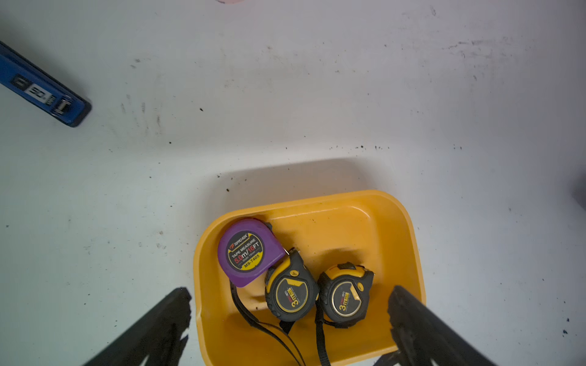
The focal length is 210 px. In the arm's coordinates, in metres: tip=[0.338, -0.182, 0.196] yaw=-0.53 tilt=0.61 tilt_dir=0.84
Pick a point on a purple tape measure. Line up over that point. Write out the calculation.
Purple tape measure: pixel (251, 249)
Going straight down, the gripper lands at: (271, 243)
Error right in the image ≈ -0.024 m
Error up in the image ≈ -0.007 m
Image right, in the arm's axes = (cos(yaw), sin(yaw)) = (cos(-0.53), sin(-0.53)) = (0.863, -0.506)
Image up, in the arm's axes = (-sin(yaw), cos(yaw)) = (0.506, 0.863)
Move = error right × image right + error up × image up = -0.024 × (0.863, -0.506) + (-0.007) × (0.506, 0.863) = (-0.024, 0.006) m
Target = tip + move = (0.338, -0.182) + (-0.024, 0.006) = (0.314, -0.176) m
Length of the move = √((-0.024)² + 0.006²) = 0.025 m
Lined up before moving (within 0.02 m)? 0.025 ≥ 0.02, so no
